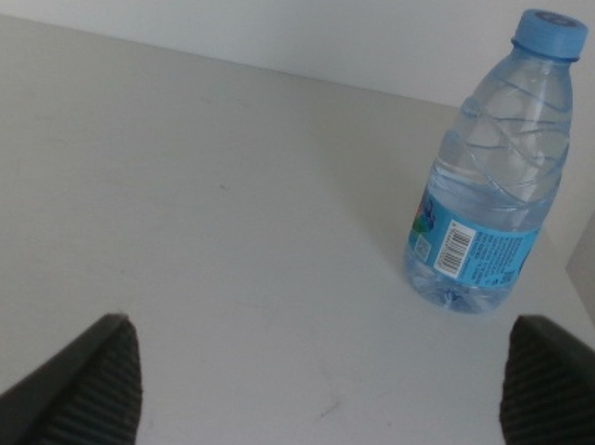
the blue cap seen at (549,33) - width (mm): 31
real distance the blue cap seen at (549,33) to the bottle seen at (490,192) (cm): 8.5
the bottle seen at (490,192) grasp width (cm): 6.2
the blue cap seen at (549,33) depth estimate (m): 0.317
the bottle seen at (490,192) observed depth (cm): 35.2
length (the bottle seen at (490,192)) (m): 0.173
